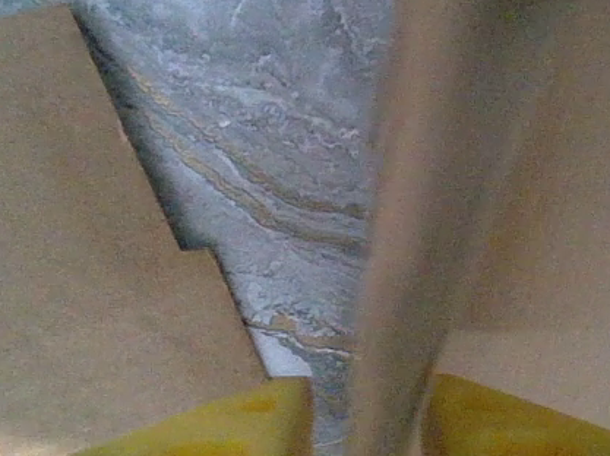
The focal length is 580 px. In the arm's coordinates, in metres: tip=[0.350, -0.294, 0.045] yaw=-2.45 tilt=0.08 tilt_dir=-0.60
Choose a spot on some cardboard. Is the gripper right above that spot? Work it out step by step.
Cardboard: pixel (37, 276)
Spot straight below the gripper: (365, 322)
Error right in the image ≈ -0.063 m
Error up in the image ≈ 0.012 m
Image right, in the arm's axes = (cos(yaw), sin(yaw)) = (cos(-2.45), sin(-2.45)) = (-0.770, -0.638)
Image up, in the arm's axes = (-sin(yaw), cos(yaw)) = (0.638, -0.770)
Move = error right * image right + error up * image up = -0.063 * (-0.770, -0.638) + 0.012 * (0.638, -0.770) = (0.056, 0.031) m
Goal = tip + move = (0.350, -0.294) + (0.056, 0.031) = (0.406, -0.263) m
Distance to move = sqrt(0.056^2 + 0.031^2) = 0.064 m
Lined up (within 0.02 m)? 0.064 >= 0.02, so no
